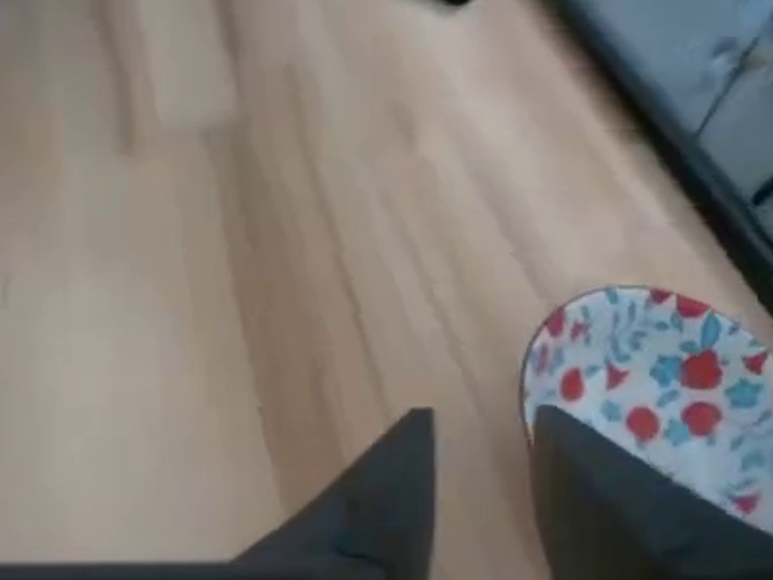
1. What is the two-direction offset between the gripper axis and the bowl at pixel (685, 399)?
10.2 cm right, 7.0 cm down
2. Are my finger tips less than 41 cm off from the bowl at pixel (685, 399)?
yes
